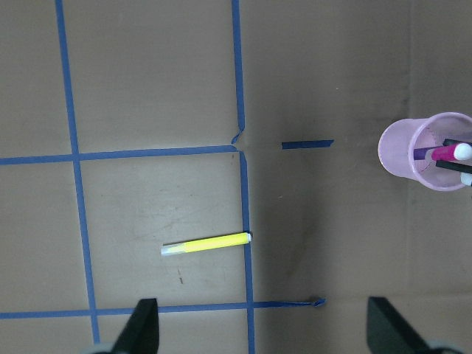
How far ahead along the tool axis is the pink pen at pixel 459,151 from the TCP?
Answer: approx. 18.9 cm
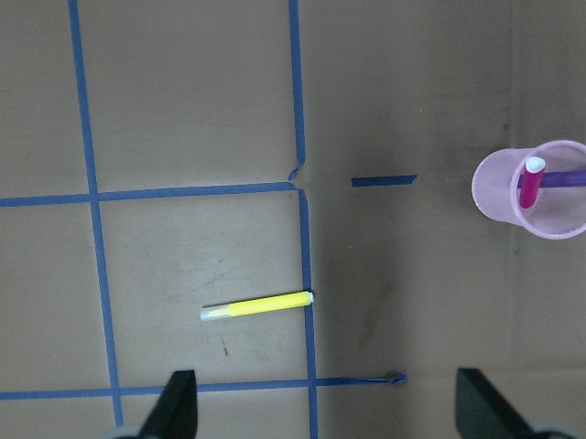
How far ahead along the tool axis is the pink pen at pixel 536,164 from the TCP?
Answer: approx. 21.4 cm
